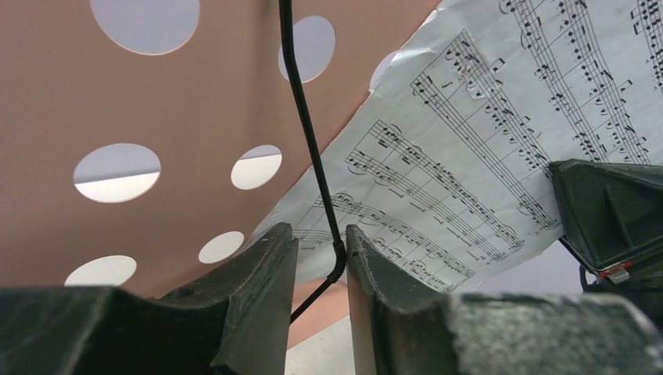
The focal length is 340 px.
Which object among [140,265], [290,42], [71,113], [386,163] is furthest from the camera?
[386,163]

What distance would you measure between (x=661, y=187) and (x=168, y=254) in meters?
0.261

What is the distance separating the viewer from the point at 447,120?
0.152m

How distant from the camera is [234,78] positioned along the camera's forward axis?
0.308 ft

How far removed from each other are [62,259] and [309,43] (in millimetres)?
96

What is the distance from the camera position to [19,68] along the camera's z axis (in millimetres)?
64

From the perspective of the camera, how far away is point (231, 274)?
87 mm

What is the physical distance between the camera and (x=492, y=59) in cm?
13.9

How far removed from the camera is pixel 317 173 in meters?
0.132

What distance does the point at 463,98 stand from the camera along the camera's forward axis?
0.482ft

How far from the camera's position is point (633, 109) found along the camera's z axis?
0.178 metres

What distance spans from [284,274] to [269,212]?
3.6cm

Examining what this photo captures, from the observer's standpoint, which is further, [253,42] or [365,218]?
[365,218]

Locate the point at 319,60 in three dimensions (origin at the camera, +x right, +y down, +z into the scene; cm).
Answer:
(-0.3, -4.1, 10.5)

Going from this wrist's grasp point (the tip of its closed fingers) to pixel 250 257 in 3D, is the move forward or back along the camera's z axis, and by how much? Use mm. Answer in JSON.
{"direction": "back", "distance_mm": 49}

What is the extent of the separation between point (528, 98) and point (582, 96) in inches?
1.24

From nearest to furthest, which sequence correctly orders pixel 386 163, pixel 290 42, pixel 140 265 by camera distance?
pixel 290 42 → pixel 140 265 → pixel 386 163

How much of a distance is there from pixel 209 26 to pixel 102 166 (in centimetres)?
4.5

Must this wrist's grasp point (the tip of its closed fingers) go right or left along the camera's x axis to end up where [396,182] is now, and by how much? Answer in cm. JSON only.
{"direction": "right", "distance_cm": 3.8}

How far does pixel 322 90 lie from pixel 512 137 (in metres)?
0.112

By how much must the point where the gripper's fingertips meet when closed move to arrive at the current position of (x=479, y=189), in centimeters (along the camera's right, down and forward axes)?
(9.0, -1.8, 4.2)

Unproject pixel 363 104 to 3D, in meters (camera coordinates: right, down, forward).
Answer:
(0.013, -0.033, 0.129)

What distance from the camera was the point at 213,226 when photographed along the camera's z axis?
126 mm

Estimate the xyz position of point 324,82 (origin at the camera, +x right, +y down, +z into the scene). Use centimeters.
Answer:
(-0.2, -3.6, 11.2)

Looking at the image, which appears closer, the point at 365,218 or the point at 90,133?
the point at 90,133

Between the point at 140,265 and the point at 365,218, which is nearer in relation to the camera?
the point at 140,265

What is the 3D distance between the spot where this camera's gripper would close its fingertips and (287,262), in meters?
0.033
